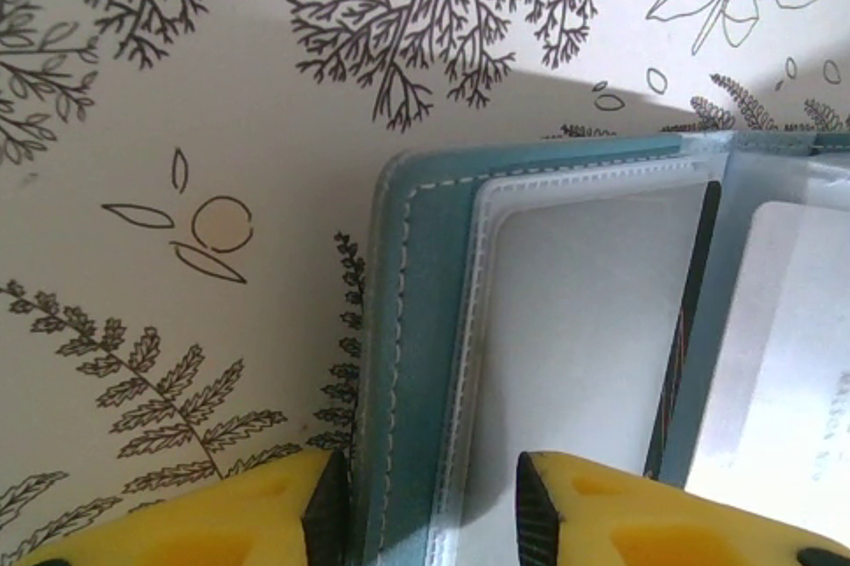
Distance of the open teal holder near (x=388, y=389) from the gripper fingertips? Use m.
Looks like 0.022 meters.

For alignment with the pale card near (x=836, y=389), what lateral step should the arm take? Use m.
About 0.070 meters to the right, I think.

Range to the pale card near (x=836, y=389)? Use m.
About 0.117 meters.

